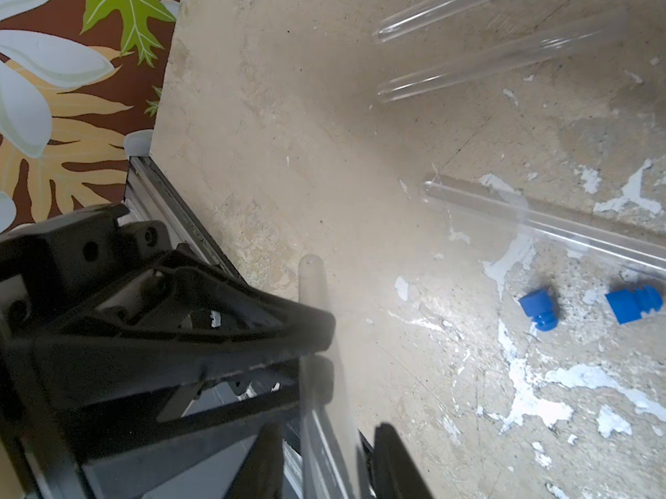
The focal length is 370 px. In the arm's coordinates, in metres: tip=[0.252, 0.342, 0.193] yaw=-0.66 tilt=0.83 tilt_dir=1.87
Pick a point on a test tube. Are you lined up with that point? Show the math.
Test tube: at (659, 260)
Spot straight below the gripper: (327, 446)
Error right in the image ≈ 0.063 m
Error up in the image ≈ 0.038 m
Image right, in the arm's axes = (cos(yaw), sin(yaw)) = (cos(-0.66), sin(-0.66)) = (0.790, -0.613)
Image up, in the arm's axes = (-sin(yaw), cos(yaw)) = (0.613, 0.790)
Move = error right × image right + error up × image up = 0.063 × (0.790, -0.613) + 0.038 × (0.613, 0.790) = (0.073, -0.009) m
Goal = tip + move = (0.252, 0.342) + (0.073, -0.009) = (0.325, 0.333) m
Distance to move = √(0.073² + (-0.009)²) = 0.074 m
Lined up (within 0.02 m)? 0.074 ≥ 0.02, so no
